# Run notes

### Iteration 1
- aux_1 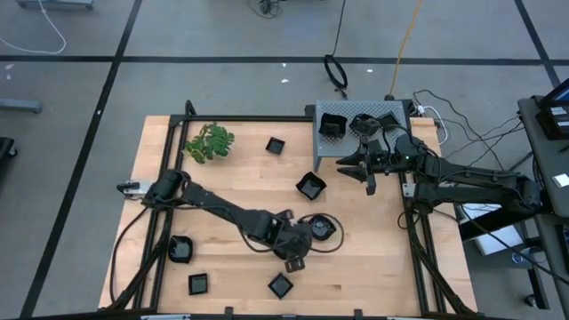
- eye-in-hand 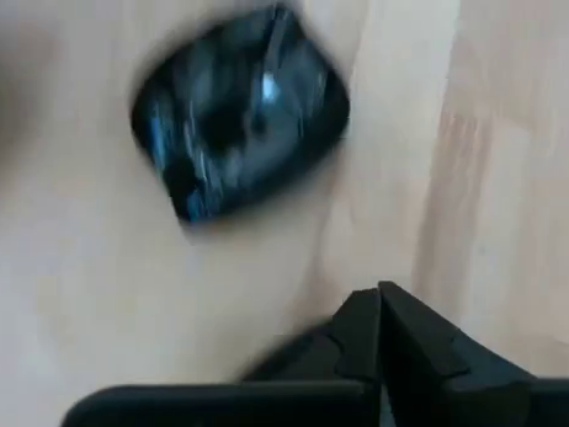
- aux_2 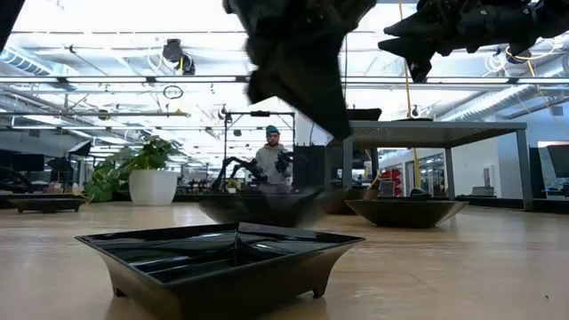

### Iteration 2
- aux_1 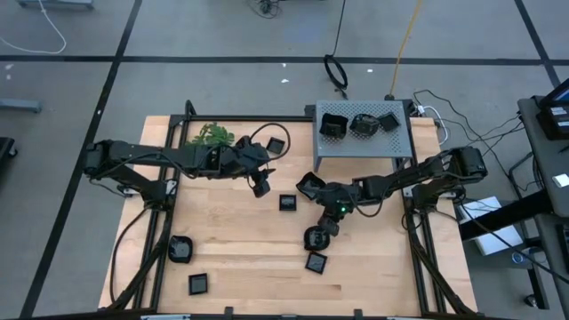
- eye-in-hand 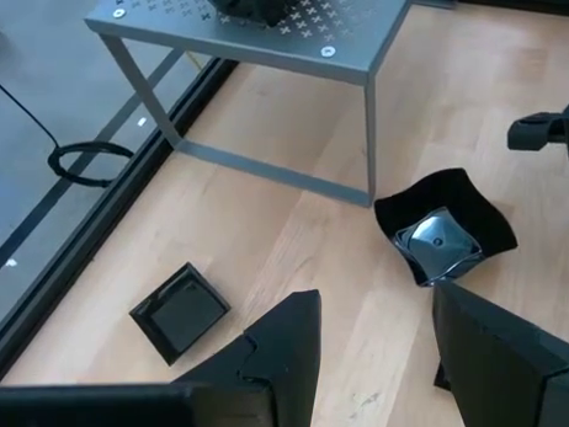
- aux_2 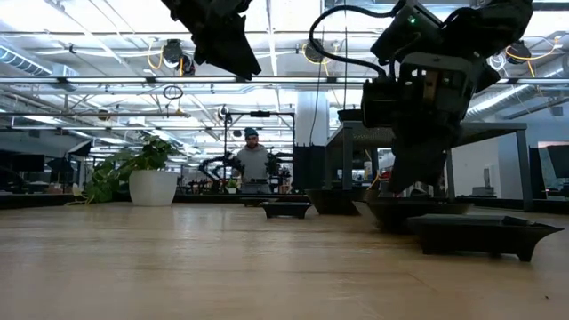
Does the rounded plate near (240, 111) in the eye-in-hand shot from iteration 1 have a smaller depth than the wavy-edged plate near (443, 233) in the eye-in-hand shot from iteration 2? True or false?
true
